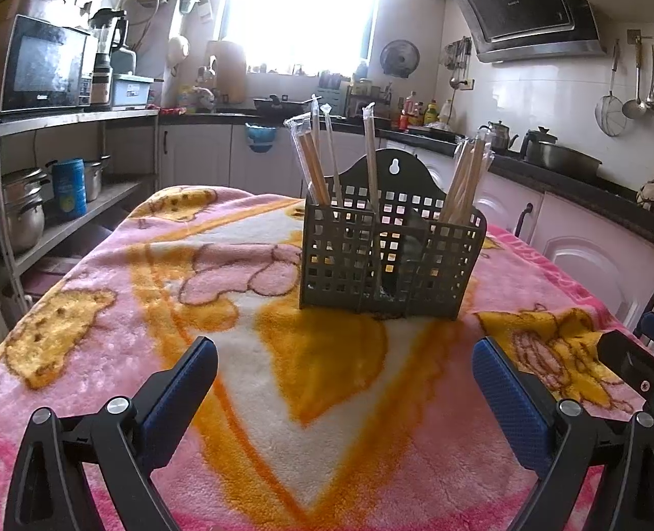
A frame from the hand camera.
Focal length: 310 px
Operator: What is the depth value of the spot at (233, 144)? Reply in plain English.
Robot: It's about 153.6cm away.
Operator: camera to the spot at (514, 476) distance pls
Reply in plain English.
Robot: About 14.7cm.
Operator: Would you say the spot at (167, 47) lies more than 100cm from where the camera is?
Robot: yes
Operator: Are the camera and the spot at (193, 478) separated by more than 7.6cm?
Robot: yes
Operator: how about the spot at (341, 478), is it farther than 30cm from the camera
Robot: no
Operator: What's the distance to the spot at (420, 85) from the camera position? Reply in plain English.
Robot: Somewhere near 198.0cm.
Operator: Say the depth of the spot at (458, 217). Reply in plain English.
Robot: I'd estimate 31.5cm.
